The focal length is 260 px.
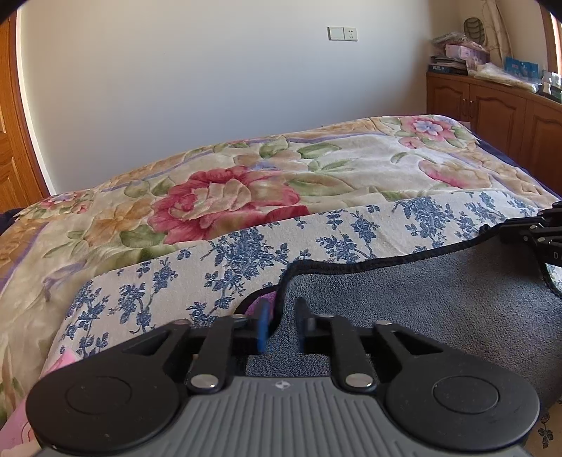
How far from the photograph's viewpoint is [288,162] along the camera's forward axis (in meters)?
0.54

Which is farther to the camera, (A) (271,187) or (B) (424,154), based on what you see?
(B) (424,154)

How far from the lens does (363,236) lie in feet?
0.89

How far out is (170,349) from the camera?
7.2cm

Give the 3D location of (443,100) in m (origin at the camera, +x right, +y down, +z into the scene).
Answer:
(0.978, -0.870, 1.198)

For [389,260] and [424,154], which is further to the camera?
[424,154]

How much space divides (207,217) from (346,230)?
8.25 inches

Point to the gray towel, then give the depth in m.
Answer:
[438,291], 0.186 m

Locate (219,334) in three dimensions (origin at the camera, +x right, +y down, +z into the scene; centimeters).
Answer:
(-2.2, 3.1, 8.5)

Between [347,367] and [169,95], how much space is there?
4.770 feet

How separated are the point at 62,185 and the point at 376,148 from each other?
176.3 centimetres

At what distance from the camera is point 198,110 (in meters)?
1.20

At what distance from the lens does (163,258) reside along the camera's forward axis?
0.28m

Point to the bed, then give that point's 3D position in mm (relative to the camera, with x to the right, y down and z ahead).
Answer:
(105,225), at (-341, -35, 416)

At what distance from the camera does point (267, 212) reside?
36.2 cm

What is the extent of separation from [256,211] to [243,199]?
5.7 centimetres

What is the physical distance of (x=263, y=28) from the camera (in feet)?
3.29

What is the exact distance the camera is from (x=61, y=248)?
1.188 ft

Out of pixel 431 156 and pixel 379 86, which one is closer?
pixel 431 156
